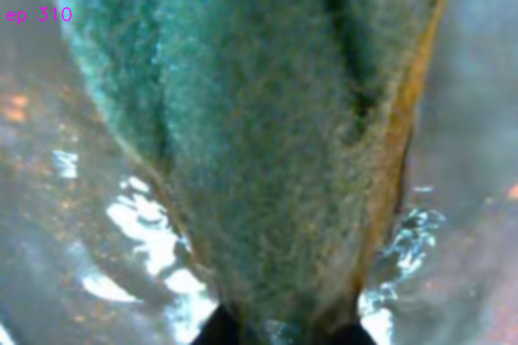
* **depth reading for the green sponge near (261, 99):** 0.06 meters
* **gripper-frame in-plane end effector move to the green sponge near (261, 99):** Left: 0.00 meters and up: 0.05 meters
